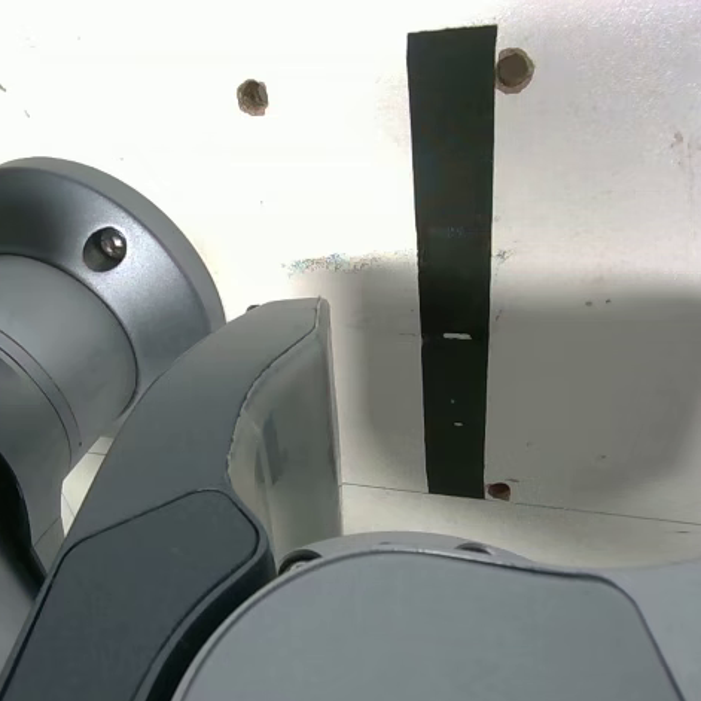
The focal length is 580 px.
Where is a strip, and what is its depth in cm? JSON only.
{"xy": [450, 60], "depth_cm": 13.3}
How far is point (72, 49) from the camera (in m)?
0.155
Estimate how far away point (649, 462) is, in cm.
18.1
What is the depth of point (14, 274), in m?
0.161
